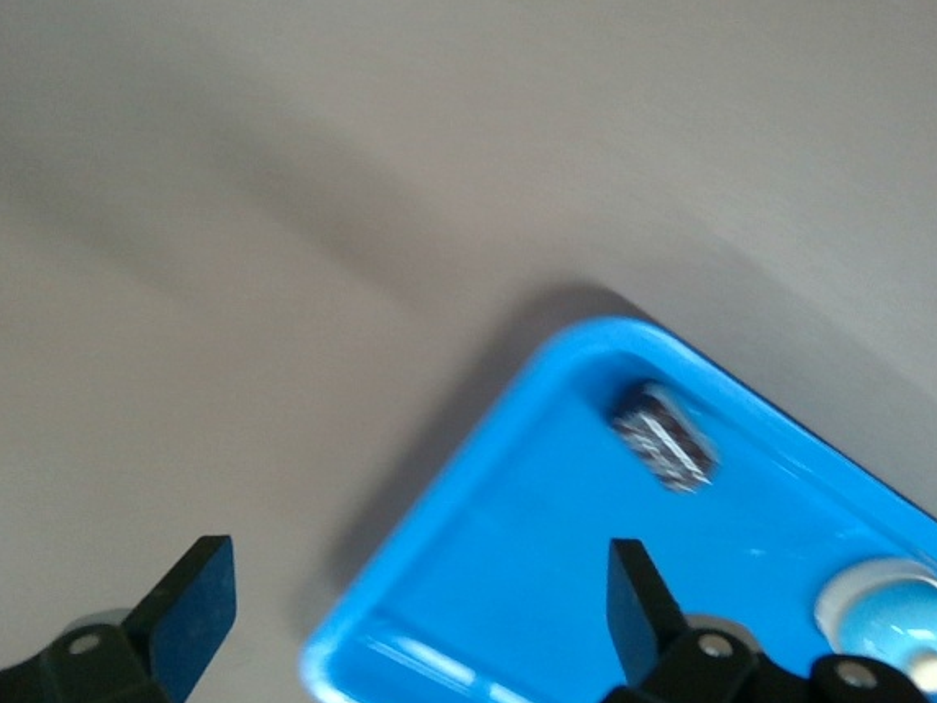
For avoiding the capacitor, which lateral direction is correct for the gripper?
left
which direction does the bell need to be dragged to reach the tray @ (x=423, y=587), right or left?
left
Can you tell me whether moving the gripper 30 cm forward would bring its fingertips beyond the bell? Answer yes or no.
Yes.
